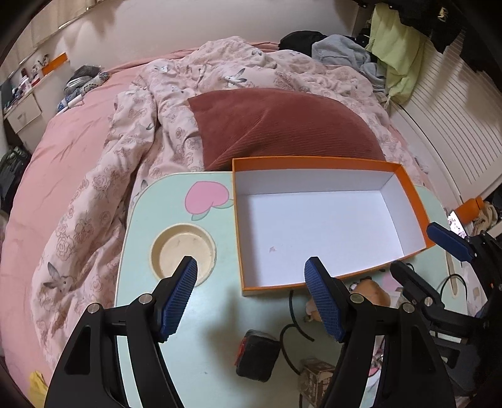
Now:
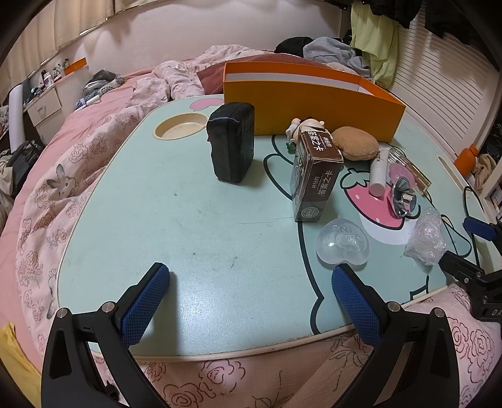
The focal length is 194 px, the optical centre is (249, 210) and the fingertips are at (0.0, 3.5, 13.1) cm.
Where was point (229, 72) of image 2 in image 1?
[238, 170]
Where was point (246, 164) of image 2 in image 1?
[273, 359]
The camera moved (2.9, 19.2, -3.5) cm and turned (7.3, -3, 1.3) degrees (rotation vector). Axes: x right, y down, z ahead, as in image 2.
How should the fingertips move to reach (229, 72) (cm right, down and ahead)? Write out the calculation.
In image 1: (238, 170)
Lens distortion: too large to triangulate
Depth ≈ 23.6 cm
Right of the camera ≈ -3.0 cm
Down from the camera ≈ -20.7 cm
Offset = (right, down, depth) - fingertips = (-3.0, -20.7, 23.6) - (0.0, 3.5, 13.1) = (-3.0, -24.2, 10.5) cm
Between the fingers? no
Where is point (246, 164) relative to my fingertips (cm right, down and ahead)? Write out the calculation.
In image 1: (273, 359)
Lens distortion: too large to triangulate
Depth ≈ 15.7 cm
Right of the camera = (x - centre x) · depth / focal length = (246 - 249) · 15.7 / 194 = -0.2 cm
Down from the camera = (y - centre y) · depth / focal length = (164 - 210) · 15.7 / 194 = -3.7 cm
Offset = (right, down, depth) - fingertips = (-0.2, -3.7, 15.7) - (0.0, 3.5, 13.1) = (-0.2, -7.2, 2.6) cm
Between the fingers? no
